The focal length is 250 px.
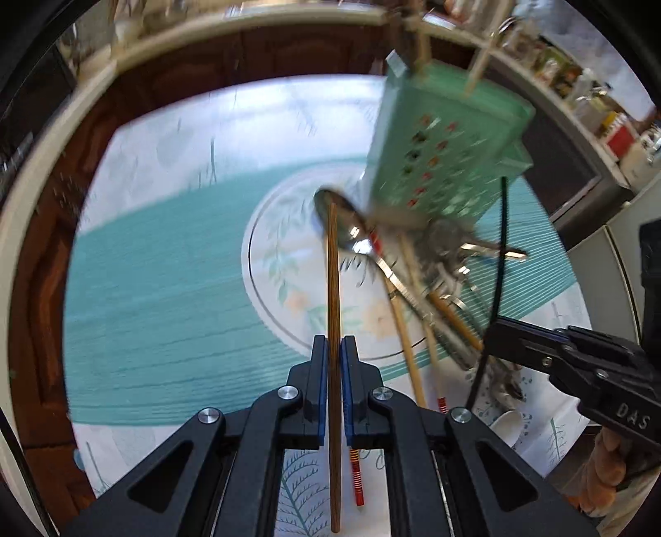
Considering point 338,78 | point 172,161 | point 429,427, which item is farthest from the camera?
point 338,78

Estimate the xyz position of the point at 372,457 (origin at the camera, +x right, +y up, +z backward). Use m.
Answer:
(0.035, -0.139, -0.164)

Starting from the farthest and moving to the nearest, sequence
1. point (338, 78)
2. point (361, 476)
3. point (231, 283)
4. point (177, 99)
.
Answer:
point (177, 99)
point (338, 78)
point (231, 283)
point (361, 476)

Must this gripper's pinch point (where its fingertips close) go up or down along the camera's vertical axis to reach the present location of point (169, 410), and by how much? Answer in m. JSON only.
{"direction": "down", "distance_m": 0.074}

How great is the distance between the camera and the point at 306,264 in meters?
0.218

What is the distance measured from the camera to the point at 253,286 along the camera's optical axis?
8.18 inches

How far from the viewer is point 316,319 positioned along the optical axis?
0.202 m

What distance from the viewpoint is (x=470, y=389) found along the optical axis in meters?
0.187

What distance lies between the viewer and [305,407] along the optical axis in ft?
0.239

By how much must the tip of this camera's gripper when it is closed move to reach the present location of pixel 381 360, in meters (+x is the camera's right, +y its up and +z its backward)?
(0.042, -0.029, -0.063)

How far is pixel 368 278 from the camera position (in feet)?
0.714

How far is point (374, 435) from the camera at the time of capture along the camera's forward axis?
2.42 inches

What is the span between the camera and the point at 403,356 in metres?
0.196

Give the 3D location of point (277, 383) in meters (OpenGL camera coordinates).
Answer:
(-0.039, -0.079, -0.182)

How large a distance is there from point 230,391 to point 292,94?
407 mm

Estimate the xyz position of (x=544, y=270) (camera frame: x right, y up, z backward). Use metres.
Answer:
(0.280, 0.013, -0.242)

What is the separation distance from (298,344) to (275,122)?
0.928 ft

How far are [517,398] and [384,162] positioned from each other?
252 mm

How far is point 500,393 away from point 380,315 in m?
0.144

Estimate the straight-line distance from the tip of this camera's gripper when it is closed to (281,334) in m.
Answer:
0.076

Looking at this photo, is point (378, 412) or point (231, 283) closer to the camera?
point (378, 412)

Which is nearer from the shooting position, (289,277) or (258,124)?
(289,277)

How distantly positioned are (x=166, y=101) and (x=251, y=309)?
97.3cm

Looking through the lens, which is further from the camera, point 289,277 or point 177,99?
point 177,99

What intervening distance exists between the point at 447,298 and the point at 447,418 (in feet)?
0.563

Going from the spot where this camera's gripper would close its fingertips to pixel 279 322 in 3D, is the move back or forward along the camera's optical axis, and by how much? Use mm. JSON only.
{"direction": "forward", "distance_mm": 68}

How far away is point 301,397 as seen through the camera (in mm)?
75
